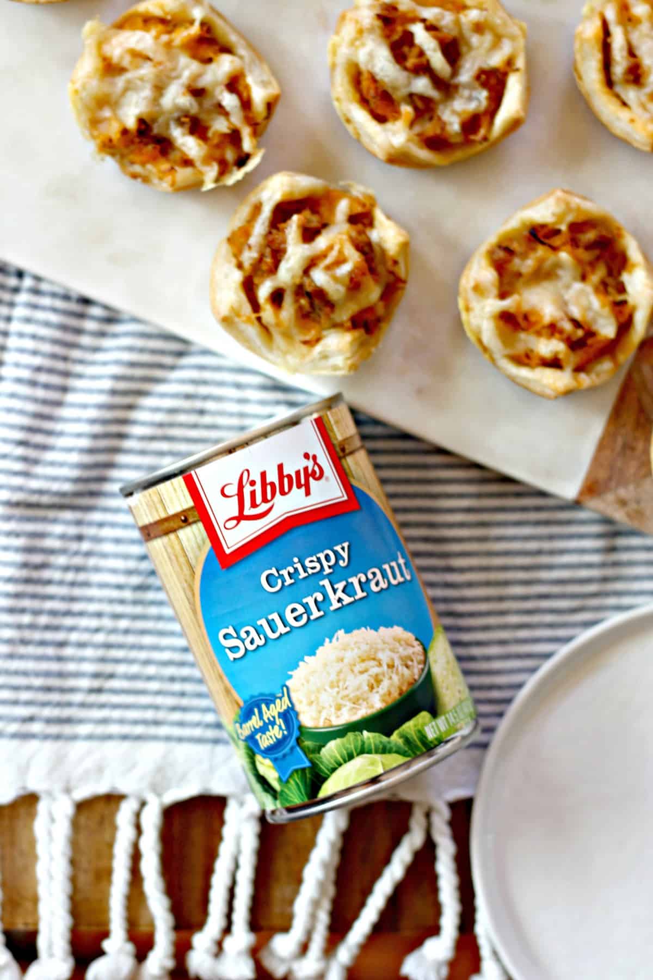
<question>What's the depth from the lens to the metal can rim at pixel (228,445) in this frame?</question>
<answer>Measured from the camera, the metal can rim at pixel (228,445) is 39.3 cm away.</answer>
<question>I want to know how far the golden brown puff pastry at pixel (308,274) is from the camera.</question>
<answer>As far as I can tell, the golden brown puff pastry at pixel (308,274) is 43.3 cm from the camera.</answer>
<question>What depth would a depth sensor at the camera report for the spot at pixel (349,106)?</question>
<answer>The distance between the lens and the spot at pixel (349,106) is 44.4 cm.</answer>
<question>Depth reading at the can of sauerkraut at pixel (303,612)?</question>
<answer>The distance from the camera to the can of sauerkraut at pixel (303,612) is 39.6 cm.</answer>
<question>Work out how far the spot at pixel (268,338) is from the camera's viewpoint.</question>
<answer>Along the camera's viewing axis, the spot at pixel (268,338) is 44.1 cm out.</answer>
